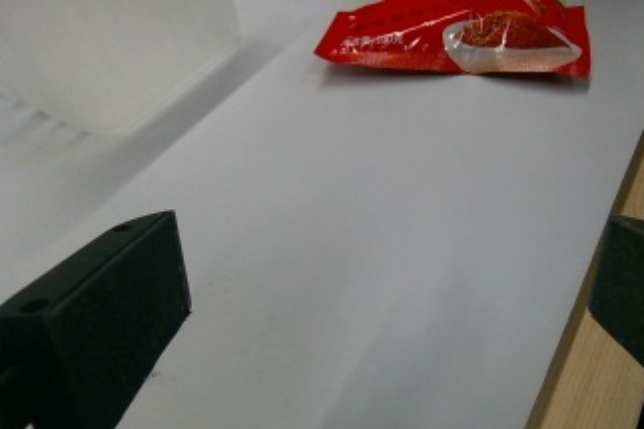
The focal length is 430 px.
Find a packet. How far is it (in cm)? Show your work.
Position in the image: (477, 36)
Edge pixels: (328, 31), (587, 39)
Size in pixels = sqrt((587 - 328)^2 + (39 - 31)^2) = 259 px
Actual size: about 14.9 cm
Distance from the camera = focal length * actual size / size in pixels = 430 * 14.9 / 259 = 24.7 cm
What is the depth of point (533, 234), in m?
0.18
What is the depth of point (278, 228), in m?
0.20
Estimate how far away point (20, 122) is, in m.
0.28
